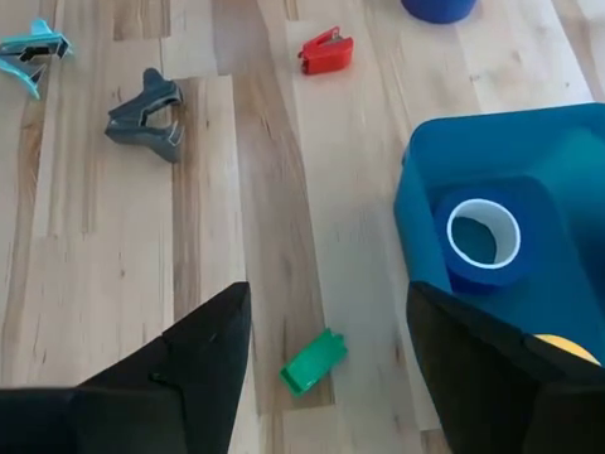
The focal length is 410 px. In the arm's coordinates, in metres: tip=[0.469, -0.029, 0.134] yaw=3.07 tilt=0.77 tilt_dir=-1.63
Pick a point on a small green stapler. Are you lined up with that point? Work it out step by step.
Small green stapler: at (314, 361)
Where the gripper would land if it went straight down: (317, 352)
Gap right in the image ≈ -0.002 m
Gap up in the image ≈ -0.004 m
Image right, in the arm's axes = (cos(yaw), sin(yaw)) = (cos(3.07), sin(3.07)) = (-0.997, 0.072)
Image up, in the arm's axes = (-sin(yaw), cos(yaw)) = (-0.072, -0.997)
Move = gap right × image right + gap up × image up = -0.002 × (-0.997, 0.072) + (-0.004) × (-0.072, -0.997) = (0.002, 0.004) m
Goal = tip + move = (0.469, -0.029) + (0.002, 0.004) = (0.471, -0.025) m
Distance to move = √(0.002² + 0.004²) = 0.004 m
Lined up (within 0.02 m)? 0.004 < 0.02, so yes
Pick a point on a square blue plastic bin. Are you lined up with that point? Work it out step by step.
Square blue plastic bin: at (585, 164)
Where the gripper would land if it went straight down: (317, 352)
Gap right in the image ≈ 0.164 m
Gap up in the image ≈ 0.109 m
Image right, in the arm's axes = (cos(yaw), sin(yaw)) = (cos(3.07), sin(3.07)) = (-0.997, 0.072)
Image up, in the arm's axes = (-sin(yaw), cos(yaw)) = (-0.072, -0.997)
Move = gap right × image right + gap up × image up = 0.164 × (-0.997, 0.072) + 0.109 × (-0.072, -0.997) = (-0.171, -0.097) m
Goal = tip + move = (0.469, -0.029) + (-0.171, -0.097) = (0.298, -0.126) m
Distance to move = √((-0.171)² + (-0.097)²) = 0.197 m
Lined up (within 0.02 m)? 0.197 ≥ 0.02, so no
